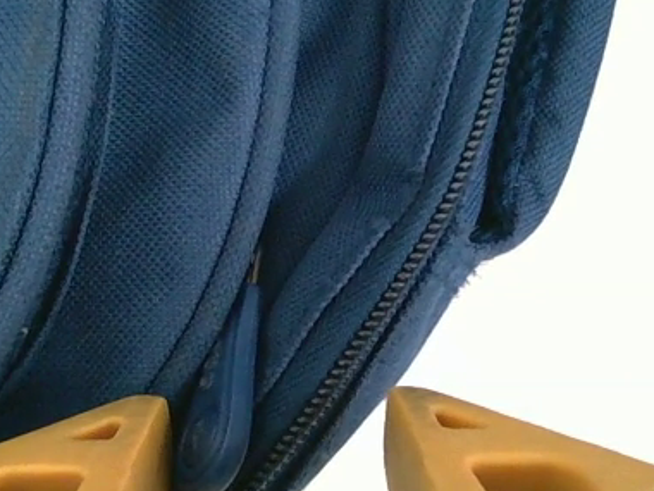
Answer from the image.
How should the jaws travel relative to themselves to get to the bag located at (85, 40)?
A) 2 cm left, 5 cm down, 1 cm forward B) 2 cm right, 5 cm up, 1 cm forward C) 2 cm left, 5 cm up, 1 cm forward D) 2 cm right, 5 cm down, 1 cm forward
C) 2 cm left, 5 cm up, 1 cm forward
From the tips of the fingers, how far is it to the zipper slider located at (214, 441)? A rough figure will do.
1 cm
